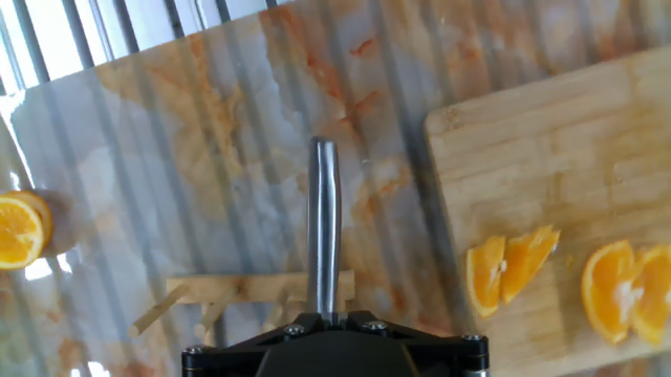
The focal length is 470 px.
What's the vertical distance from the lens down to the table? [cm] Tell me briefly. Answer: It's 40.3 cm up.
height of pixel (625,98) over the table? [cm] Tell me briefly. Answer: Its height is 1.7 cm.
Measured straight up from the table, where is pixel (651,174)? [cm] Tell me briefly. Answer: Its height is 1.7 cm.
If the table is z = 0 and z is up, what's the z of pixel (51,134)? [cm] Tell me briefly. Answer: Its height is 0.0 cm.
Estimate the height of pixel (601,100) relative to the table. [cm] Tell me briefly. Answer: It's 1.7 cm up.
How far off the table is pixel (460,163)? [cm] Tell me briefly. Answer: Its height is 1.7 cm.
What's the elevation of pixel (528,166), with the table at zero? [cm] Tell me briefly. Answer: It's 1.8 cm up.
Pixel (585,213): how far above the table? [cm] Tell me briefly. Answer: It's 1.7 cm up.
